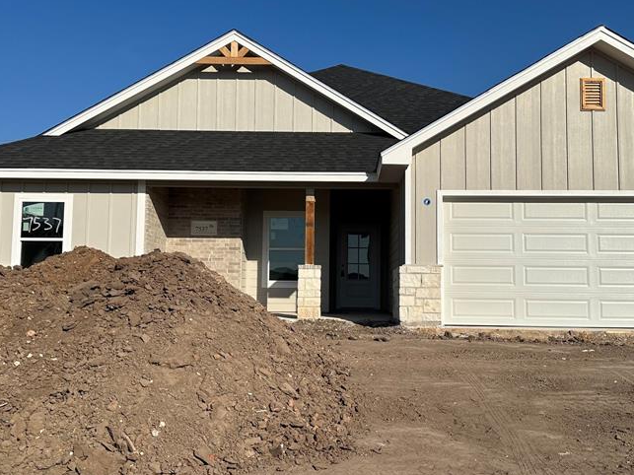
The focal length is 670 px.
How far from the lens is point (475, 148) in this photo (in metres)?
11.9

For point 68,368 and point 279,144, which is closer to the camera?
point 68,368

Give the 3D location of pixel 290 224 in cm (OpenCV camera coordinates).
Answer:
(-60, -31, 1529)

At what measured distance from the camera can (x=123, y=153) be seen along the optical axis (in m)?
13.6

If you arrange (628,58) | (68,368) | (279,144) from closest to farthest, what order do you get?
1. (68,368)
2. (628,58)
3. (279,144)

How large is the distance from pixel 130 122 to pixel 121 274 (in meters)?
9.85

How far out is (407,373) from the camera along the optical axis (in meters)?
7.68

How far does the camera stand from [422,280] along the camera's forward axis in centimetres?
1171

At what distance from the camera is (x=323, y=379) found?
6274 mm

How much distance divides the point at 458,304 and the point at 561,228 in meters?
2.26

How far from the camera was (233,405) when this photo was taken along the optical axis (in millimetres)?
5201

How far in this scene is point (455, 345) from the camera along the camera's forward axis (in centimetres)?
1004

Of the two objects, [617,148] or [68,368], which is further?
[617,148]

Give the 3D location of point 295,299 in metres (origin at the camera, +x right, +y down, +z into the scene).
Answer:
(-0.48, 1.37, 15.08)

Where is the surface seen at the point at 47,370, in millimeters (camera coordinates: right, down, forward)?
(-2092, 1030, 5358)

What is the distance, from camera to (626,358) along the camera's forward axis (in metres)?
9.04

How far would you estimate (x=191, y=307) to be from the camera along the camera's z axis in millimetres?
6182

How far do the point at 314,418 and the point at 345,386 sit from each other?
1067 millimetres

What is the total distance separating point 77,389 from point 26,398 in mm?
371

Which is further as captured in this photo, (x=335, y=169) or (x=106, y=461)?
(x=335, y=169)

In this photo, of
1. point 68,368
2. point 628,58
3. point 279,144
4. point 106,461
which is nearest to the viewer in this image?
point 106,461

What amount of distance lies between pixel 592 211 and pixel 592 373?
4654 mm

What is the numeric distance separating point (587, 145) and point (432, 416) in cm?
756
